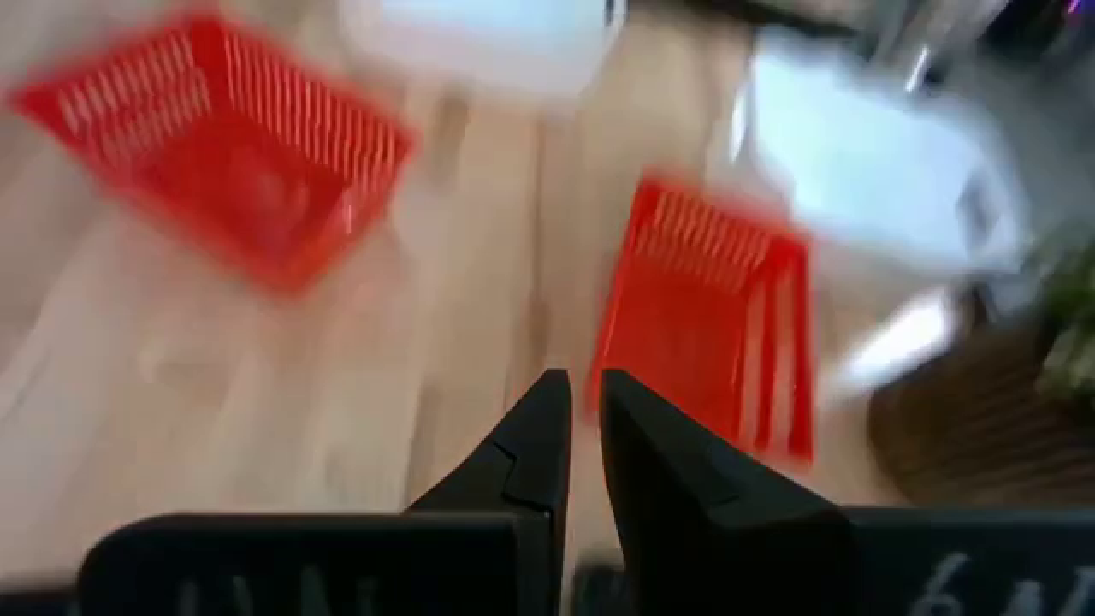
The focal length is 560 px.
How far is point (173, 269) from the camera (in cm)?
27.3
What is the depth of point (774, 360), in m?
0.305
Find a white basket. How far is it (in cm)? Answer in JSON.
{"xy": [522, 48], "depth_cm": 37.0}
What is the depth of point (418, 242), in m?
0.318
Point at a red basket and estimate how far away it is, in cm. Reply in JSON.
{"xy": [248, 153], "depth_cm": 31.0}
